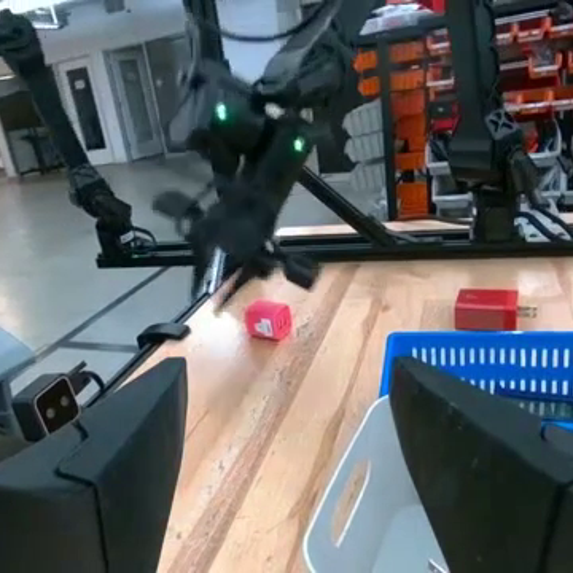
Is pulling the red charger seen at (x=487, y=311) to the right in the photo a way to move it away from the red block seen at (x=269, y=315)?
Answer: Yes.
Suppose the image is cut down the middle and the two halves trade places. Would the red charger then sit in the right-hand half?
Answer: No.
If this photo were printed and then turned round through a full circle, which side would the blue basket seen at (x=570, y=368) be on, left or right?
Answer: Right.
